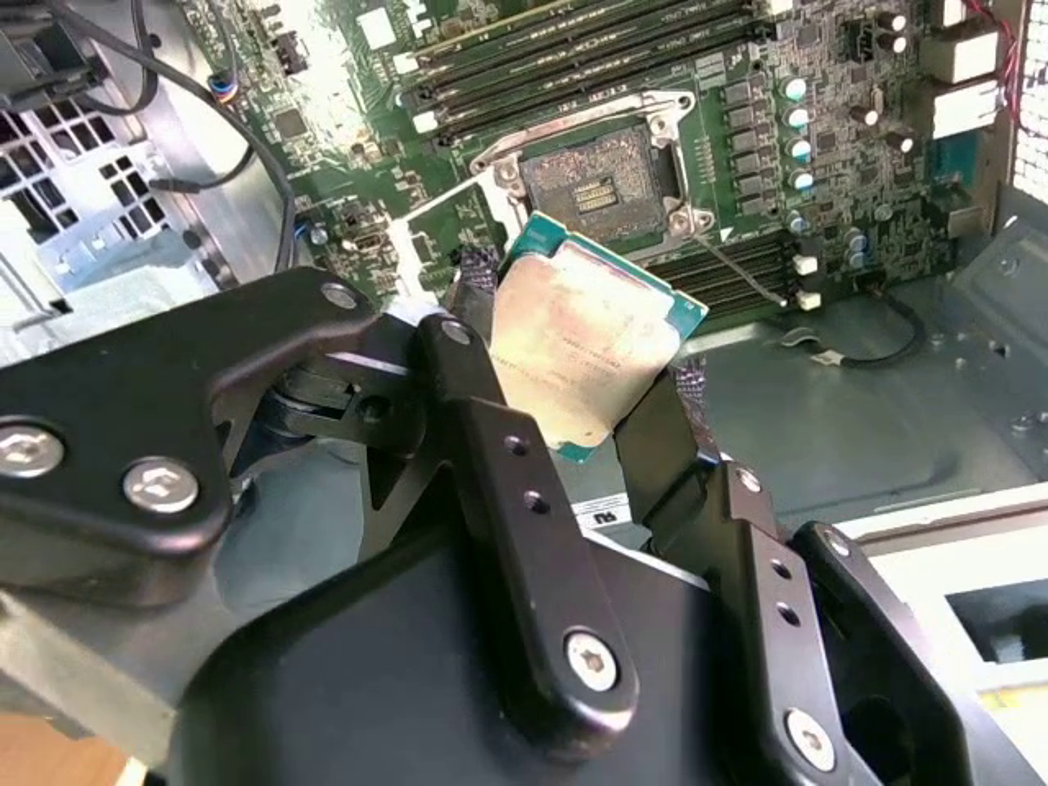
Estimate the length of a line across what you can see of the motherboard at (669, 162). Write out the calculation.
Real span ≈ 30.8 cm
Endpoints: (282, 162), (970, 162)
Span in pixels = 970 − 282 = 688 px
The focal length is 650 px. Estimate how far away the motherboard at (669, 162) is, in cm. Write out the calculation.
Distance from the camera = focal length × real span ÷ span in pixels = 650 × 30.8 ÷ 688 = 29.1 cm
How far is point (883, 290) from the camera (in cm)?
31.6
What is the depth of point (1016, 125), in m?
0.248
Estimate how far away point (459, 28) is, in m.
0.266
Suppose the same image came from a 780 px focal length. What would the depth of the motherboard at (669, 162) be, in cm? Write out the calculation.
Distance from the camera = focal length × real span ÷ span in pixels = 780 × 30.8 ÷ 688 = 34.9 cm
